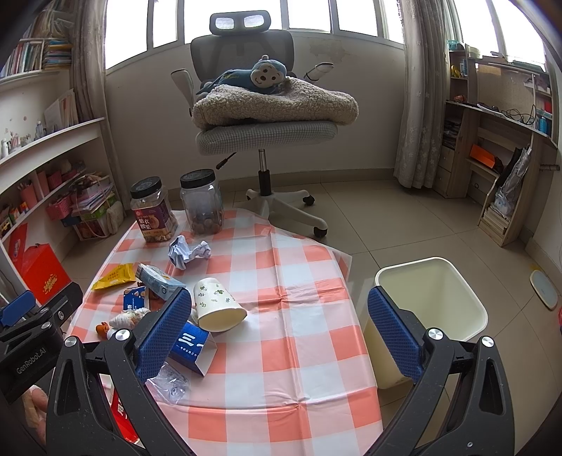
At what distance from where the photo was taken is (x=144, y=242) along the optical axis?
1.824 feet

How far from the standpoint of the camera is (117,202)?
117.1 centimetres

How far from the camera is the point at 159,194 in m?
0.506

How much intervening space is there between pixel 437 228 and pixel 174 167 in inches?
66.30

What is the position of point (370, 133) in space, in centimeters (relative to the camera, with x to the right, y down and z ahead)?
(63.9, -68.8, 134.7)

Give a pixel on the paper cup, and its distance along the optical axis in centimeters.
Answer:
(218,304), 31.1 centimeters

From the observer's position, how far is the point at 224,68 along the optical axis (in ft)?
2.678

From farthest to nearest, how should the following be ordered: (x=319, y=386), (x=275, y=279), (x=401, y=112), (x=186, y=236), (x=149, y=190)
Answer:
(x=401, y=112) → (x=186, y=236) → (x=149, y=190) → (x=275, y=279) → (x=319, y=386)

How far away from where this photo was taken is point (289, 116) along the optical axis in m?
0.599

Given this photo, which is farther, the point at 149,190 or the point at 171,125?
the point at 171,125

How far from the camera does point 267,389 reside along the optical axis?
243mm

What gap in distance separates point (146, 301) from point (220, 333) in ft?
0.556

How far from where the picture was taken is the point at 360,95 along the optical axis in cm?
119.6

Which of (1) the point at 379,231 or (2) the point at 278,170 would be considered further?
(2) the point at 278,170

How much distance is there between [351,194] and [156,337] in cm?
137.6

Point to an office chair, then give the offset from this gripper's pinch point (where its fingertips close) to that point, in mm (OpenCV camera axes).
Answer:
(267, 137), offset (-42, -303, 458)

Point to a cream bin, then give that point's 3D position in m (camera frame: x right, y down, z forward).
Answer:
(430, 309), at (0.406, 0.216, 0.456)

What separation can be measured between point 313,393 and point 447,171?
1.624 meters

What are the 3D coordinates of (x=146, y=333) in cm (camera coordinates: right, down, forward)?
(-5.6, 4.3, 6.9)

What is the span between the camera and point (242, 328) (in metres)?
0.336
